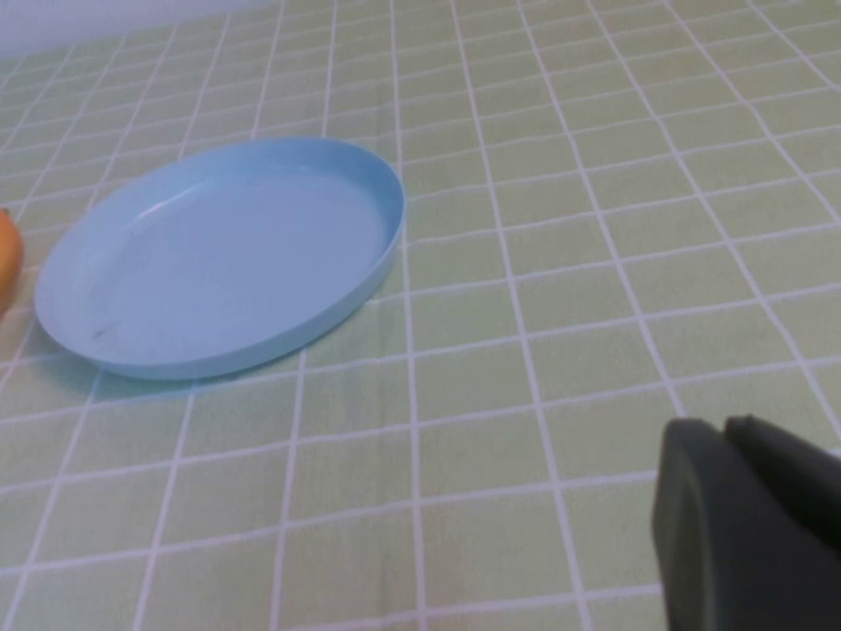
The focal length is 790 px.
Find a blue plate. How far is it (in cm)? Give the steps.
Pixel: (225, 257)
Edges: (40, 325), (404, 198)
Apparent size = √((404 - 40)² + (325 - 198)²) = 386 px
Actual size ≈ 18.0 cm
Depth = focal length · actual size / apparent size = 790 · 18.0 / 386 = 36.8 cm
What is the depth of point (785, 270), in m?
0.342
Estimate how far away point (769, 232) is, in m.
0.362
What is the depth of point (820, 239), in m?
0.354
